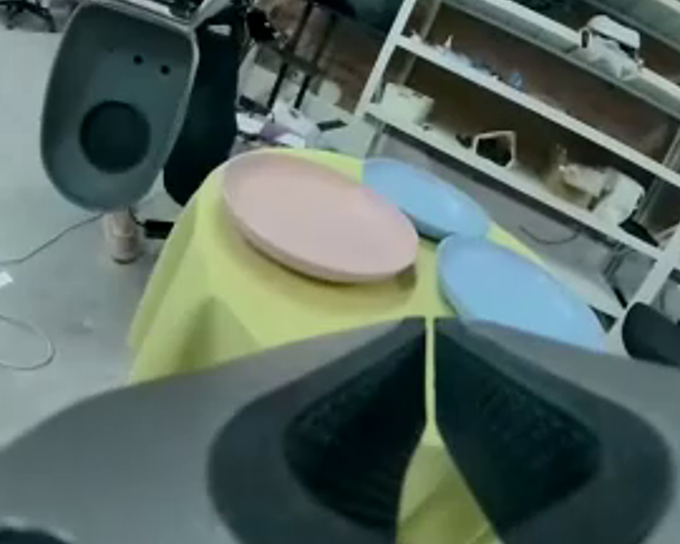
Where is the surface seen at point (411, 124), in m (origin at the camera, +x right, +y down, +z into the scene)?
(0.375, -0.788, 1.930)

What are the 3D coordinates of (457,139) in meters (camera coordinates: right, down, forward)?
(0.686, -0.765, 2.084)

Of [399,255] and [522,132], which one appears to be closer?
[399,255]

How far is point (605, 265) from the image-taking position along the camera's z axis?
7.722 ft

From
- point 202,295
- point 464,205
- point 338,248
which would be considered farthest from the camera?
point 464,205

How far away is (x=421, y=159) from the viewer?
2574 millimetres

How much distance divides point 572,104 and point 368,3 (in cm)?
153.3

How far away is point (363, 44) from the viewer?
2.407 metres

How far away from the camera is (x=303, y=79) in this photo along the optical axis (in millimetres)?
2391

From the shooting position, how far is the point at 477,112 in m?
2.295

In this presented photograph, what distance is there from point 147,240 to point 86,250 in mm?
225

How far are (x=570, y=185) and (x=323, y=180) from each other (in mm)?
1708

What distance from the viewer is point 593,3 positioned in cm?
161.0

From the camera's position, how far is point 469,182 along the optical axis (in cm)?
250.2

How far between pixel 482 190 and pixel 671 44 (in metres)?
1.684

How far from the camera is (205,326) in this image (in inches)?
13.64

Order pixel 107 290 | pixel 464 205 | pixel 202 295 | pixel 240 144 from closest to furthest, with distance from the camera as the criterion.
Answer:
1. pixel 202 295
2. pixel 464 205
3. pixel 107 290
4. pixel 240 144

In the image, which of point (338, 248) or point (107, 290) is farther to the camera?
point (107, 290)

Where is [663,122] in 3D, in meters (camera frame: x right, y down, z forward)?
(2.156, -0.858, 1.816)

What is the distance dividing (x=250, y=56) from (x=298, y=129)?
1356 millimetres

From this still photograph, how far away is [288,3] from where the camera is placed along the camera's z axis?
2.427 m

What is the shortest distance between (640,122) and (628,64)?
0.843 meters

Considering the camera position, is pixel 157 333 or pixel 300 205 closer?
pixel 157 333
